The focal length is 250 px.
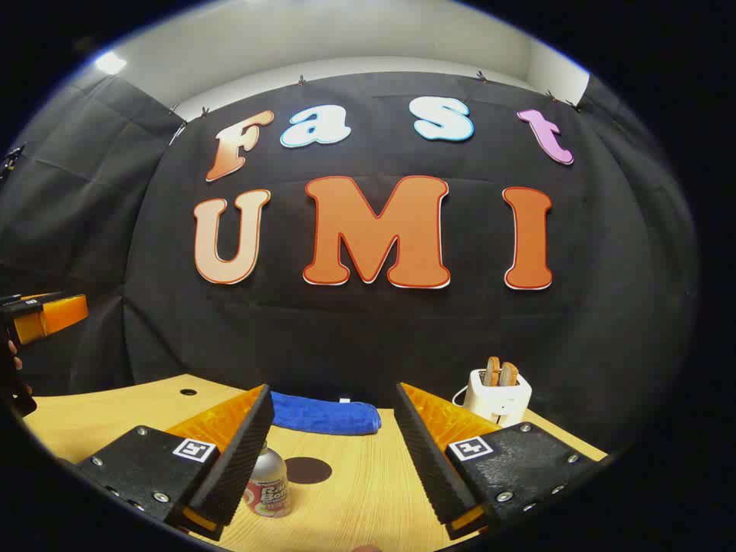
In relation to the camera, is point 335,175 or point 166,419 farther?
point 335,175

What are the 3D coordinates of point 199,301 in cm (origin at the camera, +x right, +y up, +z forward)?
(-47.4, -8.2, 57.6)

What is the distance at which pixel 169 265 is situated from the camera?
591mm

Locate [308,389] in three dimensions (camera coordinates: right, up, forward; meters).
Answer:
(-0.139, -0.323, 0.540)

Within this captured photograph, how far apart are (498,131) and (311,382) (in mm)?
995

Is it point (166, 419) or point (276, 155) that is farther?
point (276, 155)

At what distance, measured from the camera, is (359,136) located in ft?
2.001

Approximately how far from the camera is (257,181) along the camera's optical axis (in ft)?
2.002

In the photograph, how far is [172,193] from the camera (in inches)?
25.17

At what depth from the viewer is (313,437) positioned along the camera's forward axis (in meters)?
0.376

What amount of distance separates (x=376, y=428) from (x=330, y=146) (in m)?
0.805

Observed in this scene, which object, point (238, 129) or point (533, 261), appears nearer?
point (533, 261)

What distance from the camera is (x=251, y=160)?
2.079ft

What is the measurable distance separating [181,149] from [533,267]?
4.350 feet

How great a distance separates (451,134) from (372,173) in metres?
0.308

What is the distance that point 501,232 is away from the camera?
0.509m

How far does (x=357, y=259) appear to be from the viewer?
1.763 ft

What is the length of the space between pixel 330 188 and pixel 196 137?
2.488 ft

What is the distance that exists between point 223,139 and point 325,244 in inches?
26.65

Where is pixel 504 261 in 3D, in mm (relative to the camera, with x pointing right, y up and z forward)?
(313, 40, 501)

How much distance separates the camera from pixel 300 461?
28.6 cm
